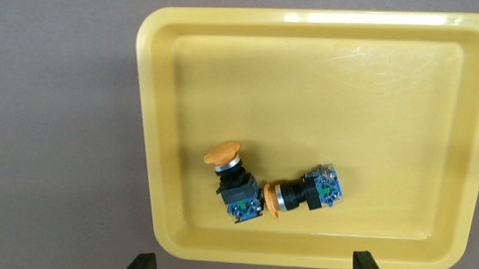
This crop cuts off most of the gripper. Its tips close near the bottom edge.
<question>How much should the hand move in the plane normal to the approach direction to point right at the yellow tray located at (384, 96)?</question>
<answer>right: 0.119 m / up: 0.080 m</answer>
<question>Along the line the hand is pointing, how far ahead of the fingertips does the yellow tray lie?</question>
<answer>roughly 0.174 m</answer>
